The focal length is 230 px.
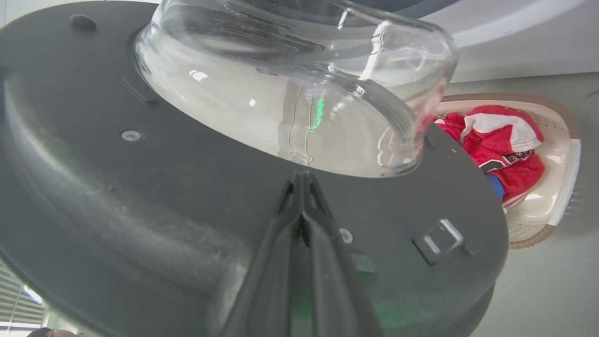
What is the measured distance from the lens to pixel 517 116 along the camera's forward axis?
0.37 meters

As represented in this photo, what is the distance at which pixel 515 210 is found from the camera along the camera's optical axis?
42.9 cm

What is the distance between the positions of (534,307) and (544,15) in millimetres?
496

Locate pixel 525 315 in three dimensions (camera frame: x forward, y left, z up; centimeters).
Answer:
(41.5, -43.8, -28.9)

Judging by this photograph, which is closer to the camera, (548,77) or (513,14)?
(513,14)

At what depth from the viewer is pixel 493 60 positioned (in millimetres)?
351

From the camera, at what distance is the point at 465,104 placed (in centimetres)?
40.8

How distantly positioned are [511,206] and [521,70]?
0.819ft

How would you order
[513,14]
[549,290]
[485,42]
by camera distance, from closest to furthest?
[513,14], [485,42], [549,290]

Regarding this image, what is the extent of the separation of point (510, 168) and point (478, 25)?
0.924 feet

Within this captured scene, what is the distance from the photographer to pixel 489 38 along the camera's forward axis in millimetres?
292

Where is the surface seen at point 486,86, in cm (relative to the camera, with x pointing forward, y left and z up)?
(44.5, -37.4, 15.6)

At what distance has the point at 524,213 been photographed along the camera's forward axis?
419 millimetres

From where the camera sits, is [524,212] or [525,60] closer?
[525,60]

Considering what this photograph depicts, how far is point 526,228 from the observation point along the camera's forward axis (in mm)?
424

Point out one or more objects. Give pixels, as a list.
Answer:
- glass bowl (290, 93)

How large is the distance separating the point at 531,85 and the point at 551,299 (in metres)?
0.39

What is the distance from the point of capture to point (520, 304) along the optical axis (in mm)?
423
